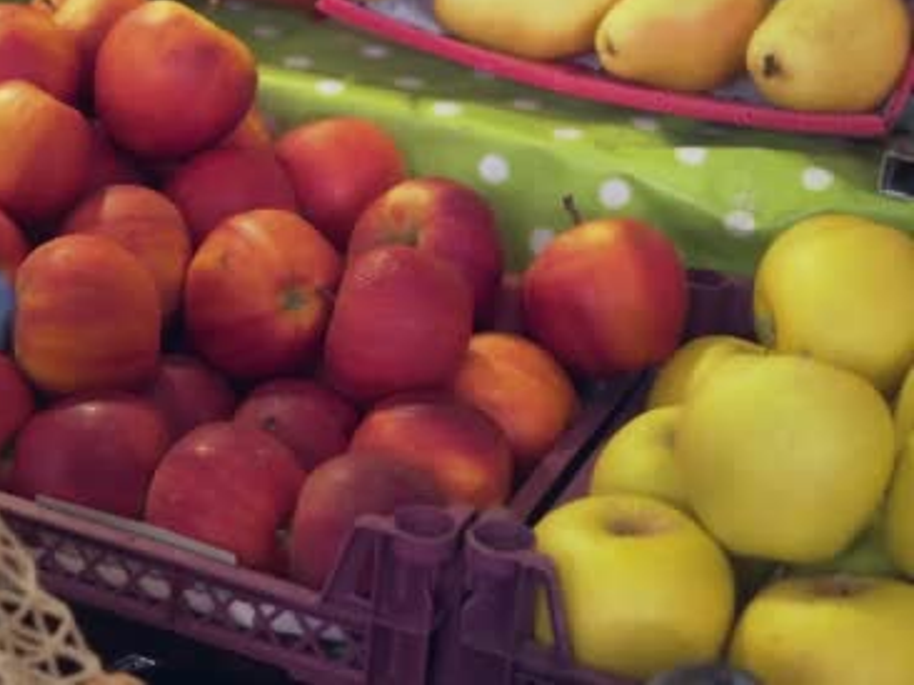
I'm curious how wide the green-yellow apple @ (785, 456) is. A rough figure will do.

0.08 meters

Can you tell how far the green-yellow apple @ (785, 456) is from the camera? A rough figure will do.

0.98 meters

